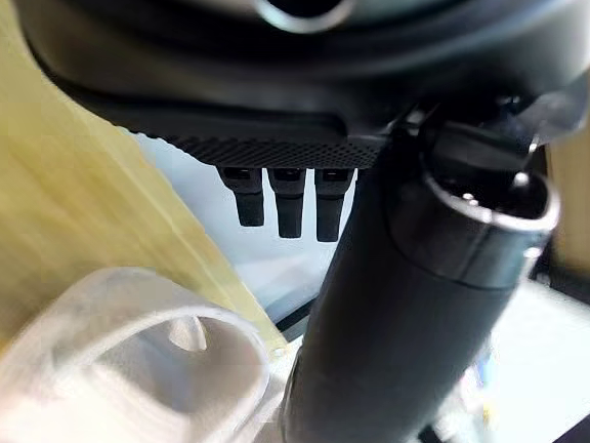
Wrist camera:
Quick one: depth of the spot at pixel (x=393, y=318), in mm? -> I'd estimate 59 mm.
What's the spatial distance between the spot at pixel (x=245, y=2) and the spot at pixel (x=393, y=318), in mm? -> About 57 mm.
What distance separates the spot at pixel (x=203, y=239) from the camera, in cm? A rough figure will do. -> About 31 cm.
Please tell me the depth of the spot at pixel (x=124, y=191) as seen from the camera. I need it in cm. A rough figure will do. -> The camera is 27 cm from the spot at pixel (x=124, y=191).
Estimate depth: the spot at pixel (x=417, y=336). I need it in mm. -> 59 mm from the camera.
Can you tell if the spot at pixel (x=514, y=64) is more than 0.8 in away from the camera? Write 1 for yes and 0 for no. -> 1
